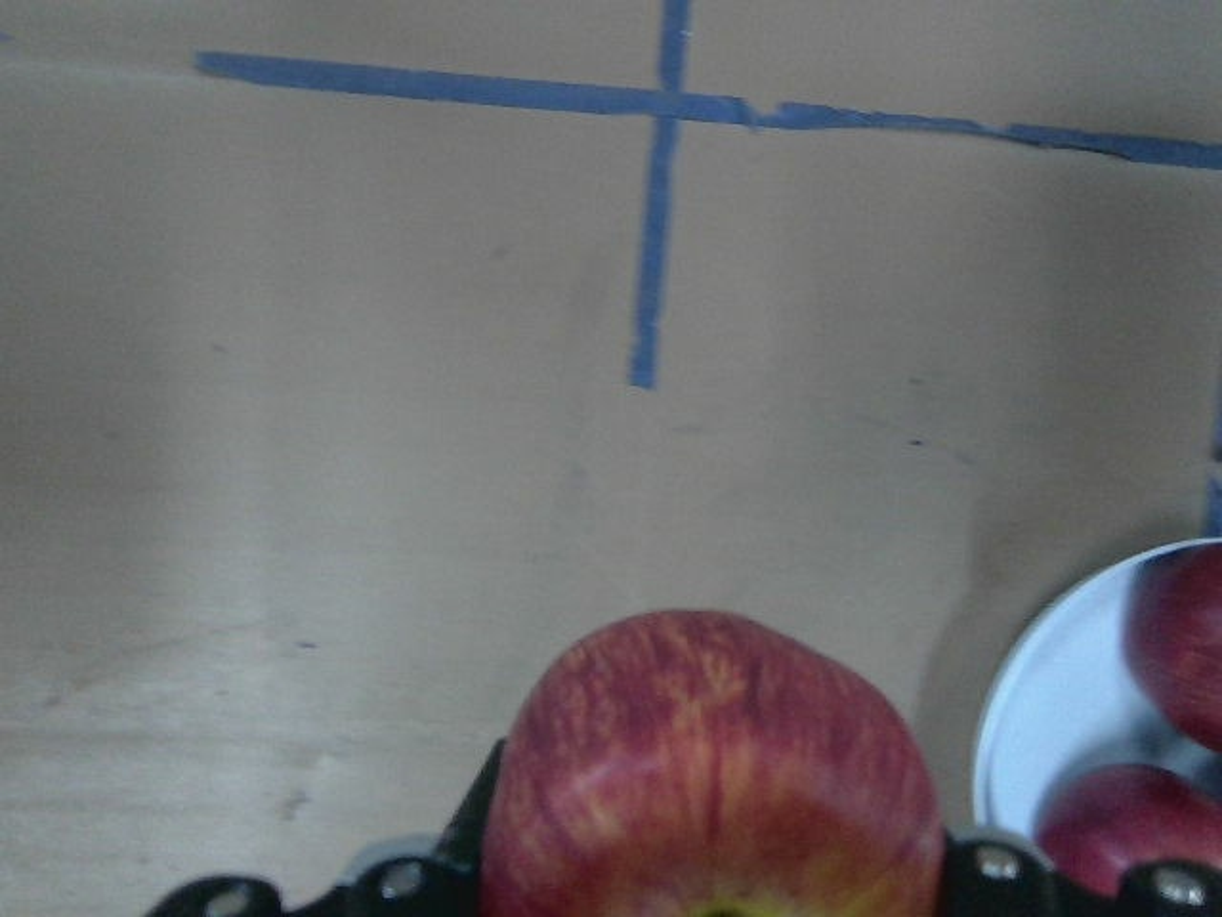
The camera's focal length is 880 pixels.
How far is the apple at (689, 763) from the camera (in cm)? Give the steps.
Real span ≈ 6.0 cm
Edge pixels: (503, 763), (923, 763)
Span in the image = 923 − 503 = 420 px
Distance = focal length × real span ÷ span in the image = 880 × 6.0 ÷ 420 = 12.6 cm
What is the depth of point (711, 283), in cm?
32.8
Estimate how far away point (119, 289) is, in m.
0.31
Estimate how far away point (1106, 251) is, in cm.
34.1
